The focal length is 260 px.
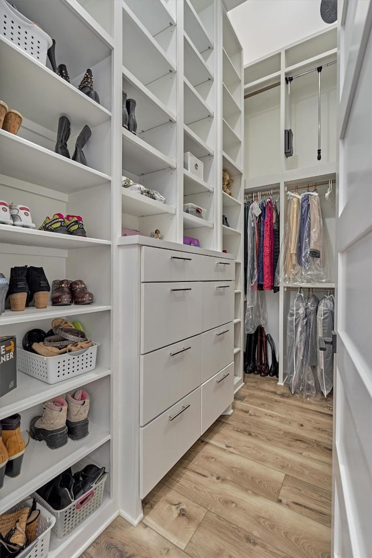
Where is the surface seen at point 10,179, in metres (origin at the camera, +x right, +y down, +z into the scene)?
(-0.74, -0.42, 1.10)

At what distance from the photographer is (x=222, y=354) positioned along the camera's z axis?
5.92 feet

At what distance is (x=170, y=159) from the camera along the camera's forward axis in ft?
4.89

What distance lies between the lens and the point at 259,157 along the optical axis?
2846mm

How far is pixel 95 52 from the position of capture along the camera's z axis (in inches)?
44.1

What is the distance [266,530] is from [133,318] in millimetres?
1030

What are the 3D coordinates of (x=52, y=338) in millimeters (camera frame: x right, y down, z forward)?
(-565, 252, 1106)

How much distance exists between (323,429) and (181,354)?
122cm

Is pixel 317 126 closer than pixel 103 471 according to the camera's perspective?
No

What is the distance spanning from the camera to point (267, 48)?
253cm

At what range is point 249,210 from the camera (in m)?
2.63

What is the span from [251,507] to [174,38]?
96.5 inches

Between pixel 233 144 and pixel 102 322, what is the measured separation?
2100 mm

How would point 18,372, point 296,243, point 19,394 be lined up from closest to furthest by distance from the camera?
point 19,394 < point 18,372 < point 296,243

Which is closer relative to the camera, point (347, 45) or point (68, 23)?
point (347, 45)

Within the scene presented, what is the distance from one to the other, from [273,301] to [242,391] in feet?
3.24

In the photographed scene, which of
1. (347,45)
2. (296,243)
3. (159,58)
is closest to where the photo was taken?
(347,45)

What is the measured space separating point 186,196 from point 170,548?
2003 mm

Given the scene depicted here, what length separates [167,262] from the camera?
4.06 ft

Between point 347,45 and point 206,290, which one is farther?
point 206,290

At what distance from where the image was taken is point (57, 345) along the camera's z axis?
3.48 ft

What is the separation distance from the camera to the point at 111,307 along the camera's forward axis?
1.13m

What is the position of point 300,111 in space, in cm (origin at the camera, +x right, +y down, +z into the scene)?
(114, -168, 262)
